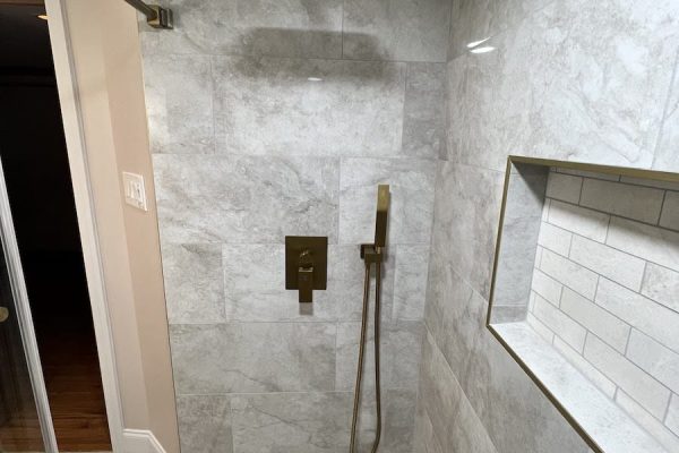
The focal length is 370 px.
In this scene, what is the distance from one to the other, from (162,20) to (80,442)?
2101 mm

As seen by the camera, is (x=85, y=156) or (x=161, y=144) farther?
(x=85, y=156)

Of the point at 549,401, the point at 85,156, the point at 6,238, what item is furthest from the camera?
the point at 85,156

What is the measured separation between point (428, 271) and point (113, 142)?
134 cm

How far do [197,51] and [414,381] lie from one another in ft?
4.87

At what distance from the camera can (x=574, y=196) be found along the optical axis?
29.8 inches

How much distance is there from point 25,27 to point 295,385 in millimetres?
2753

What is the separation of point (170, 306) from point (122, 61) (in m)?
0.90

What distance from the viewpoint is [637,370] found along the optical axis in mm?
605

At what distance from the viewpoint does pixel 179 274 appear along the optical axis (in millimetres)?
1386

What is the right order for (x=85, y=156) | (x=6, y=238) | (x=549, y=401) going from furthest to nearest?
(x=85, y=156) → (x=6, y=238) → (x=549, y=401)

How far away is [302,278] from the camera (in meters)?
1.35

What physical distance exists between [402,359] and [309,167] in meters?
0.86

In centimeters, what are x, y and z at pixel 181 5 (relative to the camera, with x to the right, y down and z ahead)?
(-50, -70, 116)

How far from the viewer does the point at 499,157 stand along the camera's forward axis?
0.88m

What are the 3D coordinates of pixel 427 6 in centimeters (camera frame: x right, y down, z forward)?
(29, -72, 120)

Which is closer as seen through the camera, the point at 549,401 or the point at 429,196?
the point at 549,401

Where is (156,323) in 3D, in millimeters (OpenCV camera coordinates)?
(-757, 401, 1524)

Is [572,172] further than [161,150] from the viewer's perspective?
No

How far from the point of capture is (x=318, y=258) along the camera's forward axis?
1.38 m

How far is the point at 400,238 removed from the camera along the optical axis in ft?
4.57

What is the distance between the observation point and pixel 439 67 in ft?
4.11

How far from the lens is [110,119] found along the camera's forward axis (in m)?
1.44
